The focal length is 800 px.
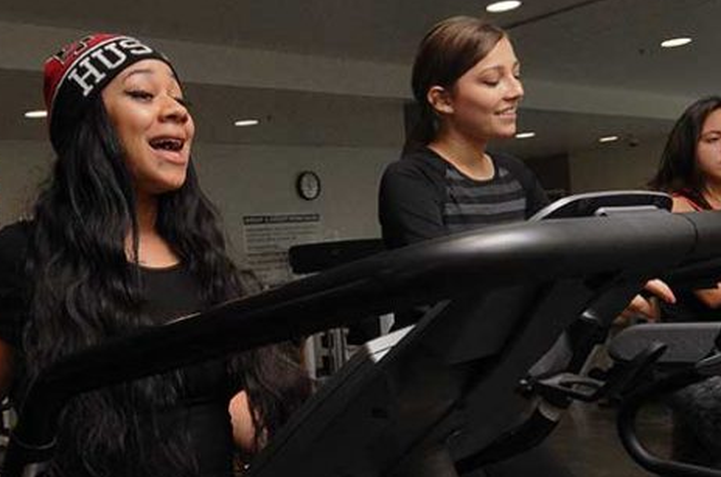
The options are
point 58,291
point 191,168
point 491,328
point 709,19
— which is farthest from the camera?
point 709,19

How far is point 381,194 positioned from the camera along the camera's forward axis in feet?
5.89

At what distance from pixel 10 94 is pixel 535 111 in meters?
5.03

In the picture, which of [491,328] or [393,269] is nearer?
[393,269]

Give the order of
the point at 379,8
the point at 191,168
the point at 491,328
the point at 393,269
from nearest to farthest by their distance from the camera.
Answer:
1. the point at 393,269
2. the point at 491,328
3. the point at 191,168
4. the point at 379,8

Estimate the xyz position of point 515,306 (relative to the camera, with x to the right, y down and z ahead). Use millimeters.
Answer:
(100, 47, 568)

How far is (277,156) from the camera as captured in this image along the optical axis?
8.56 m

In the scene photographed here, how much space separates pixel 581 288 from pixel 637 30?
6.32 m

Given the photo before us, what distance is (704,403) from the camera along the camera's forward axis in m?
2.53

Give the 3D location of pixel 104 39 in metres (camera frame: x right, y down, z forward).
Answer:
(-0.39, -0.31, 1.20)

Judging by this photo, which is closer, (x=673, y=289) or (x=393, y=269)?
(x=393, y=269)

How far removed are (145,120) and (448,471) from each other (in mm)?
704

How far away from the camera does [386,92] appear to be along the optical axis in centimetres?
652

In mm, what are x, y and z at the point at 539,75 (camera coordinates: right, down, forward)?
(1558, -1460, 7797)

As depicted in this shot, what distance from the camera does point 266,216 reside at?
333 inches

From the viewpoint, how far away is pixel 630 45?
6939 mm

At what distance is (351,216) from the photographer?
9.34 metres

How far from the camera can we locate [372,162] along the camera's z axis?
9510 mm

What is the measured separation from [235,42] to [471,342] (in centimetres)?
501

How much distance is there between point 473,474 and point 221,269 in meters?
0.78

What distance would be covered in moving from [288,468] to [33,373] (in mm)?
531

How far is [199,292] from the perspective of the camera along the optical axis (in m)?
1.18

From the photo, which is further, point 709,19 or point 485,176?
point 709,19
